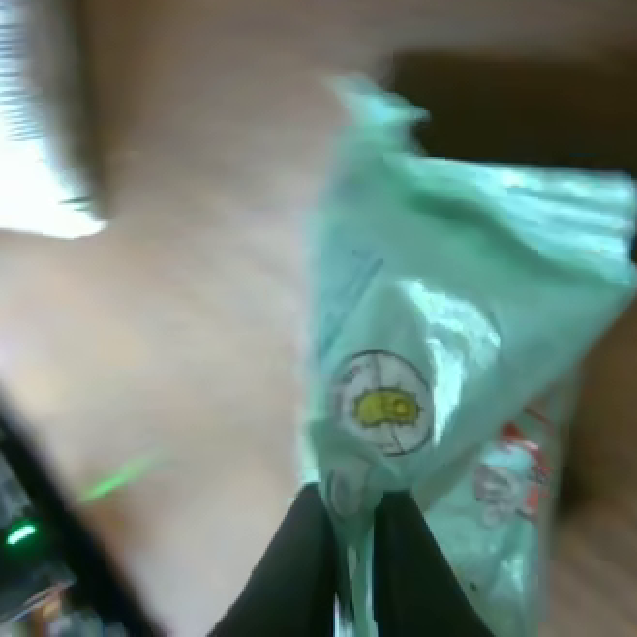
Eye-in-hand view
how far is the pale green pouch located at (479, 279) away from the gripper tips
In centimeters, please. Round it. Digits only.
4
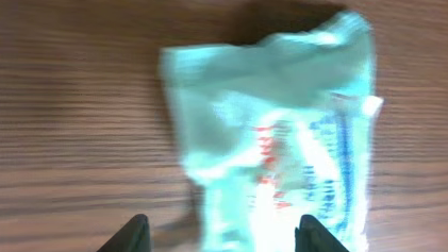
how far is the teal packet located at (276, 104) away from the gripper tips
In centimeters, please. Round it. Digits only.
4
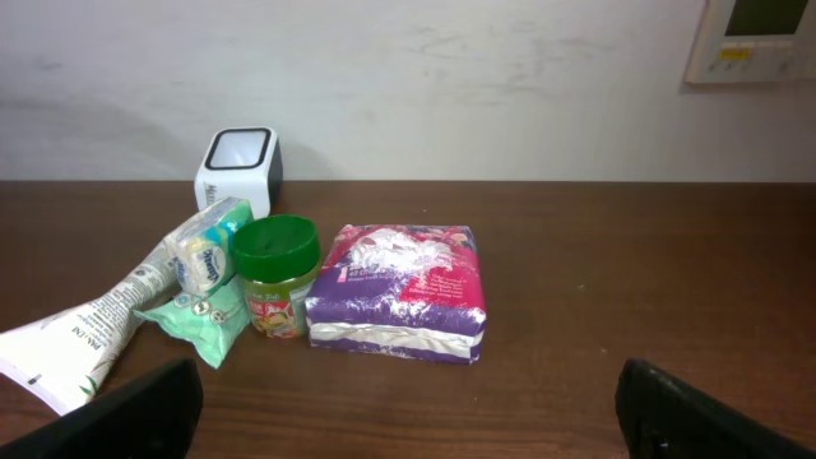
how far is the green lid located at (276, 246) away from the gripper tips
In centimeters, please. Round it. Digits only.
24
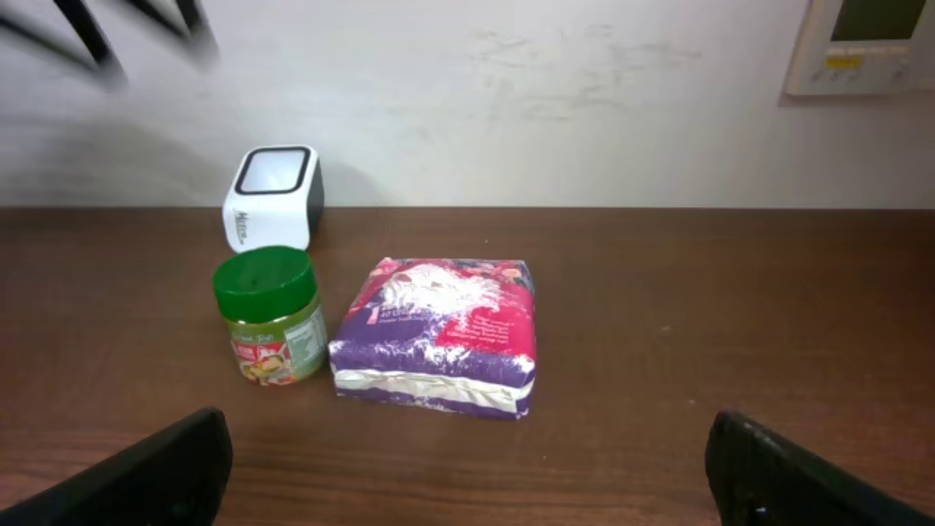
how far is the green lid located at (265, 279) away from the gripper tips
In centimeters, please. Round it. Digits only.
25
